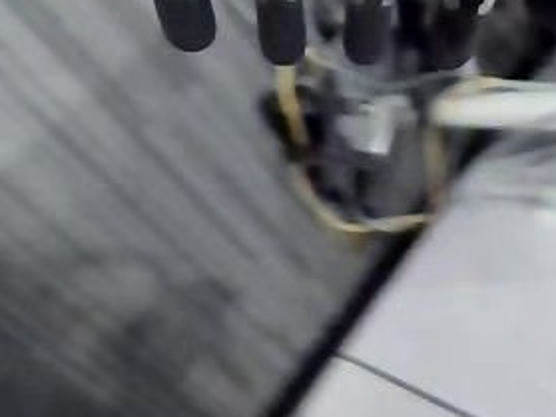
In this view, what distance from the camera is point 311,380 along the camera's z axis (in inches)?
32.50

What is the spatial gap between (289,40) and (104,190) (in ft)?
1.62

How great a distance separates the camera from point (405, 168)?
853mm

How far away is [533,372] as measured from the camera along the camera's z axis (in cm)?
65.3

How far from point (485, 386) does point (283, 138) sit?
0.38m

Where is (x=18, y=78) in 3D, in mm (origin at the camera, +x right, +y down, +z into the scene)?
(-241, -122, 576)

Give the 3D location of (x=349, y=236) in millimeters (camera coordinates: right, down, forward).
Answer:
(102, 39, 820)

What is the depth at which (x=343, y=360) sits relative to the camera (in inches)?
32.87

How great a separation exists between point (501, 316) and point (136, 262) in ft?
1.45

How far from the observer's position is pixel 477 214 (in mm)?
879

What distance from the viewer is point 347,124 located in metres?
0.79

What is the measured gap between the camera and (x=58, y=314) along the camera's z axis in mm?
632

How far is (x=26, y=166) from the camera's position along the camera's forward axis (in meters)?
0.59

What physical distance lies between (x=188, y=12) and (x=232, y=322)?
24.46 inches

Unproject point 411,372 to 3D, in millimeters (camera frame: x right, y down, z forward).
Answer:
(174, 210, 766)

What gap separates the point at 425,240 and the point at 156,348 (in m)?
0.44

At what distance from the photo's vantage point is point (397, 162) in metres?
0.84

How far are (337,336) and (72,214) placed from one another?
40.1 centimetres
